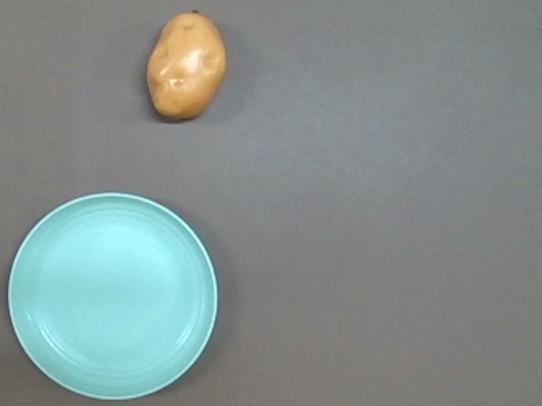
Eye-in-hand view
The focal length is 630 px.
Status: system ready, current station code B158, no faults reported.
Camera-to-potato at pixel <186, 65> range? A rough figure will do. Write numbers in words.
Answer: fifty-five centimetres
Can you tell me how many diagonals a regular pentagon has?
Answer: A regular pentagon has five diagonals.
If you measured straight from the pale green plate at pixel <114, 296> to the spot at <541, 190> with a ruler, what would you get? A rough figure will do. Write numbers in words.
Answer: forty-three centimetres
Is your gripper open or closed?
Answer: Can't tell; the gripper isn't in view
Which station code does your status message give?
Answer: B158
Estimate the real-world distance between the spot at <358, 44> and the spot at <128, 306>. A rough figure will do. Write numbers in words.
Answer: thirty-three centimetres
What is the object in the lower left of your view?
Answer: A turquoise plate
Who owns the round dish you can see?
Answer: I can't tell from the photo
